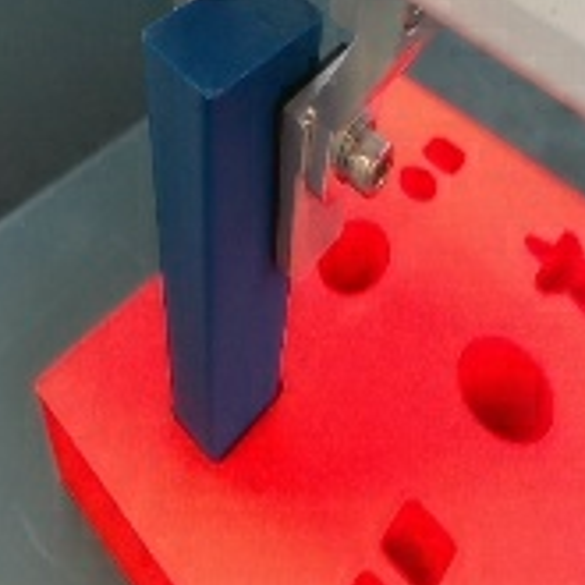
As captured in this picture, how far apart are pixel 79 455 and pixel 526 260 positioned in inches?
7.54

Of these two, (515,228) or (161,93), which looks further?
(515,228)

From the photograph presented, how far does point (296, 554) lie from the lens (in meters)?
0.16

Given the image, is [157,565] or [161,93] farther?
[157,565]

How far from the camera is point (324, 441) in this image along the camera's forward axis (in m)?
0.18

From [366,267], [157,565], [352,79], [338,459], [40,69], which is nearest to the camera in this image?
[352,79]

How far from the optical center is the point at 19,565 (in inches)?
7.65

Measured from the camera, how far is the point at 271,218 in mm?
135

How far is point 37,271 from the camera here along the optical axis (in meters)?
0.27

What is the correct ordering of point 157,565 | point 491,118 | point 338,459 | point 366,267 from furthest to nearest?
point 491,118 > point 366,267 > point 338,459 > point 157,565

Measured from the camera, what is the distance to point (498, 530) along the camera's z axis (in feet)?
0.59

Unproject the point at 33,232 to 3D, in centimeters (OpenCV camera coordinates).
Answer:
(-13.5, -2.4, 27.8)

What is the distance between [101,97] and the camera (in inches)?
12.22

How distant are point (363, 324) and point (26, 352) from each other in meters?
0.15

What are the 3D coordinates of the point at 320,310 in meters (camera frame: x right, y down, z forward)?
(0.010, 0.005, 0.215)

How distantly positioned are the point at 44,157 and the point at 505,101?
0.27 meters

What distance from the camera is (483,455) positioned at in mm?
193

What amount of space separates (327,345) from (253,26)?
110mm

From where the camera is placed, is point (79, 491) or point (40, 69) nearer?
point (79, 491)

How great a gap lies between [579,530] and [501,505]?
0.082ft

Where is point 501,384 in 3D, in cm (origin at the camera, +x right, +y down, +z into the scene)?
(8.3, 2.8, 22.8)

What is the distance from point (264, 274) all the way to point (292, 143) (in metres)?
0.03

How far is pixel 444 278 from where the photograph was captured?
0.769 ft
